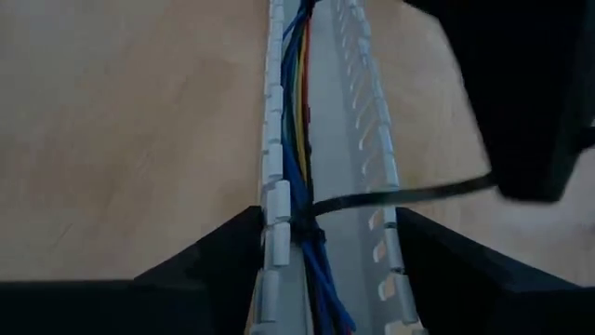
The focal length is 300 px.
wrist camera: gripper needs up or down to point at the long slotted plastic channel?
In the gripper's camera frame, the direction toward the long slotted plastic channel is up.
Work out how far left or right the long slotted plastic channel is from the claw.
Seen from the wrist camera, the long slotted plastic channel is offset from the fingertips by 0.5 inches to the right.
